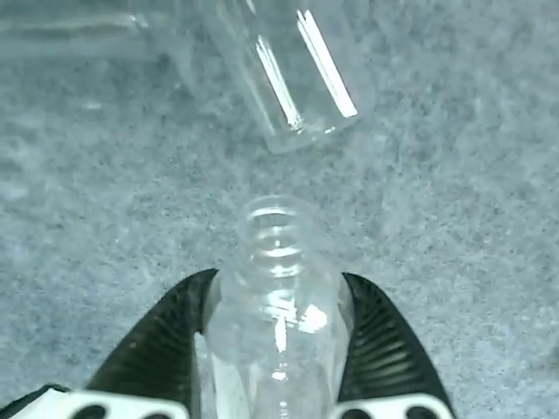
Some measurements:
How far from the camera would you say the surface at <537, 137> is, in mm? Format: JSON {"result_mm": 167}
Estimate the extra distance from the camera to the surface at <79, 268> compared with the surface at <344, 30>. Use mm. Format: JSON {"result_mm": 26}
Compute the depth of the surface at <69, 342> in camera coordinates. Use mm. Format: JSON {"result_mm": 188}
